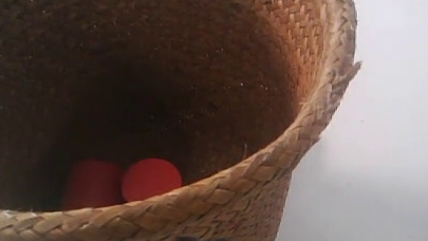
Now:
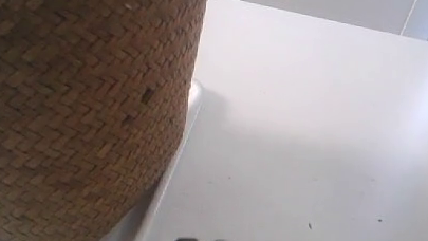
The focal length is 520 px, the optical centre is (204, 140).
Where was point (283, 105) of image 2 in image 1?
[380, 139]
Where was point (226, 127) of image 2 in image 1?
[323, 177]
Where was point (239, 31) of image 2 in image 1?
hidden
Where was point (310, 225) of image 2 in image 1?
out of view
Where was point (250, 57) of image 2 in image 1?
hidden
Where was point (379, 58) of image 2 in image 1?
out of view
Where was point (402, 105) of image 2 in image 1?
out of view
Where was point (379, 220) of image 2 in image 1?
out of view
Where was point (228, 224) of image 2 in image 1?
out of view
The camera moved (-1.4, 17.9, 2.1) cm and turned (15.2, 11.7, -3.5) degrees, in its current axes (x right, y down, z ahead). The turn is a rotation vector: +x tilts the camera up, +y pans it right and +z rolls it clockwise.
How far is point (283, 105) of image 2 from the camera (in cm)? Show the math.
In image 1: (380, 139)
Lens distortion: small
With the camera's turn undone = (380, 139) rotated by (-15.2, -11.7, 3.5) degrees = (267, 285)
Disparity in y = 285 - 105 = 180 px
Pixels from centre = 285 - 140 = 145 px
Depth = (focal length * move down - pixels from centre * move ahead) / disparity = (520 * 17.9 - 145 * 2.1) / 180 = (9308 - 304.5) / 180 = 9003.5 / 180 = 50.0 cm
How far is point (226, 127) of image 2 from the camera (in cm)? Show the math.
In image 1: (323, 177)
Lens distortion: small
With the camera's turn undone = (323, 177) rotated by (-15.2, -11.7, 3.5) degrees = (211, 324)
Disparity in y = 324 - 127 = 197 px
Pixels from centre = 324 - 140 = 184 px
Depth = (focal length * move down - pixels from centre * move ahead) / disparity = (520 * 17.9 - 184 * 2.1) / 197 = (9308 - 386.4) / 197 = 8921.6 / 197 = 45.3 cm
